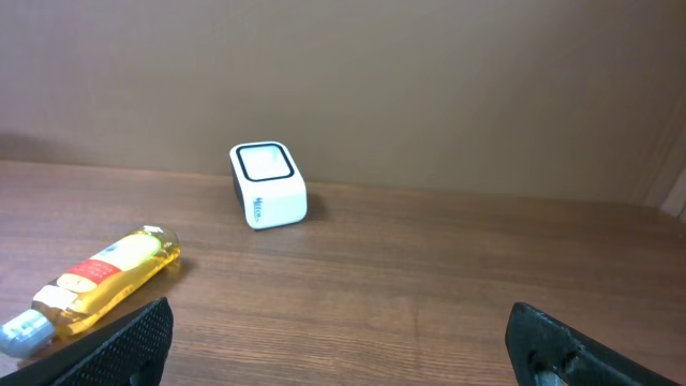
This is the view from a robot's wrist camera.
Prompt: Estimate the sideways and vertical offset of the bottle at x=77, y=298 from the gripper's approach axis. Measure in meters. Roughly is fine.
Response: left 0.23 / down 0.14

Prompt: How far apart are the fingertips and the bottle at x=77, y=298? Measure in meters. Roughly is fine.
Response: 0.31

